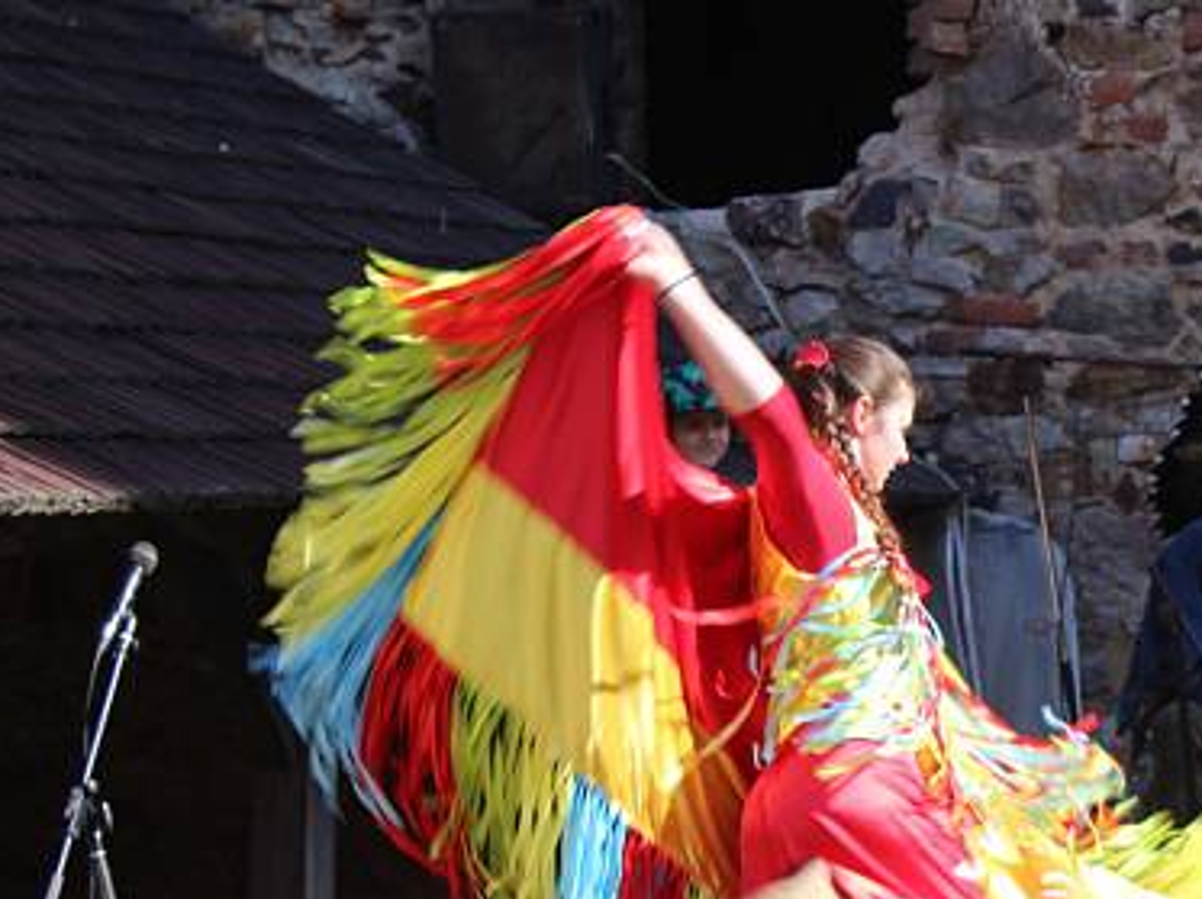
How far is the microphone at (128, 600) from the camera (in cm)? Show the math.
Opposite edges: (145, 540), (110, 659)
Physical size across the line of sight: about 21.8 cm
Size in pixels = sqrt((145 - 110)^2 + (659 - 540)^2) = 124 px
Focal length: about 5840 px
Depth = focal length * physical size / size in pixels = 5840 * 21.8 / 124 = 1026.7 cm
